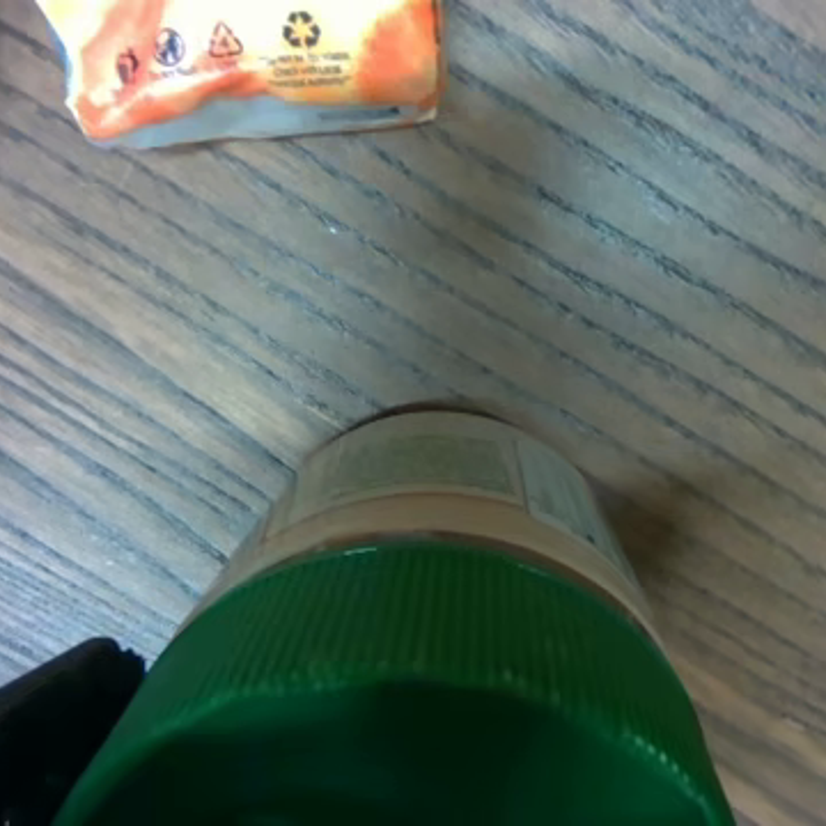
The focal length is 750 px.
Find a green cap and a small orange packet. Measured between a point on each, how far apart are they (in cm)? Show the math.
Green cap: pixel (409, 684), depth ~ 6.1 cm
Small orange packet: pixel (193, 69), depth ~ 9.7 cm
Offset in the image plane ~ 7.5 cm
Depth offset = 9.7 - 6.1 = 3.6 cm
Straight-line distance = sqrt(offset in the image plane**2 + depth offset**2) = sqrt(7.5**2 + 3.6**2) = 8.3 cm
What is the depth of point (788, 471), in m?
0.145
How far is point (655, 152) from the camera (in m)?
0.130
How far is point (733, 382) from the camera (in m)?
0.140
